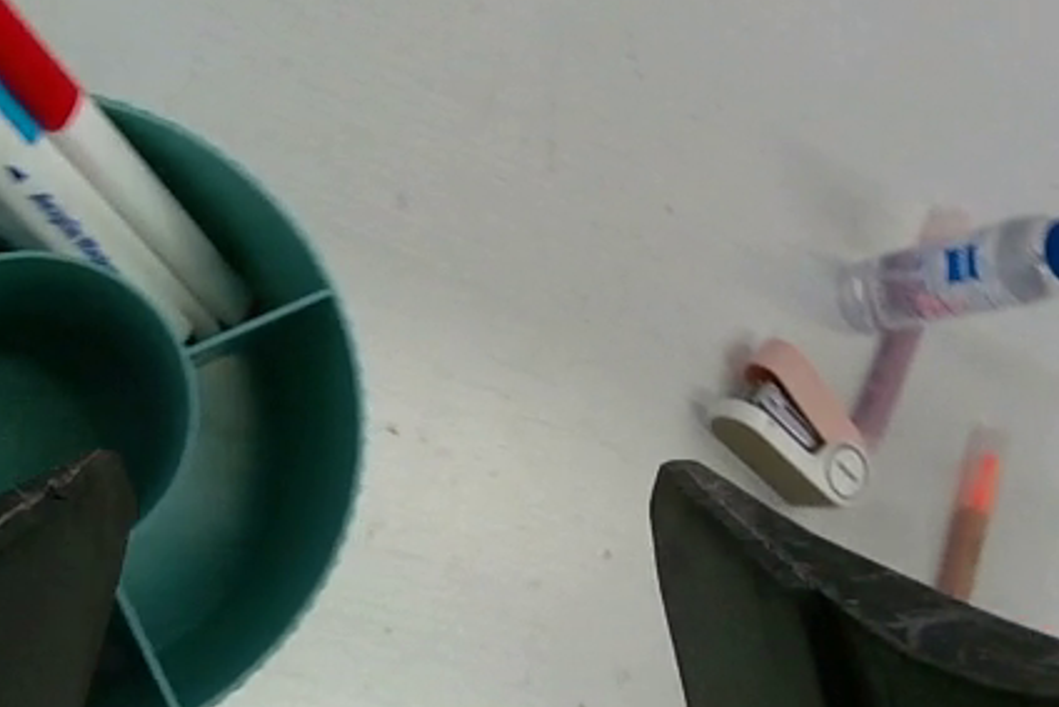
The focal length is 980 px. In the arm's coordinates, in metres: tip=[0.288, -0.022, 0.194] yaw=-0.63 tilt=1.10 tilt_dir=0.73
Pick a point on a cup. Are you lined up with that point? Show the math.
Cup: at (26, 360)
Going straight down, the gripper lands at: (199, 510)
Gap right in the image ≈ -0.052 m
Gap up in the image ≈ 0.041 m
Image right, in the arm's axes = (cos(yaw), sin(yaw)) = (cos(-0.63), sin(-0.63)) = (0.808, -0.589)
Image up, in the arm's axes = (-sin(yaw), cos(yaw)) = (0.589, 0.808)
Move = gap right × image right + gap up × image up = -0.052 × (0.808, -0.589) + 0.041 × (0.589, 0.808) = (-0.018, 0.064) m
Goal = tip + move = (0.288, -0.022) + (-0.018, 0.064) = (0.270, 0.042) m
Distance to move = √((-0.018)² + 0.064²) = 0.066 m
Lined up (within 0.02 m)? 0.066 ≥ 0.02, so no
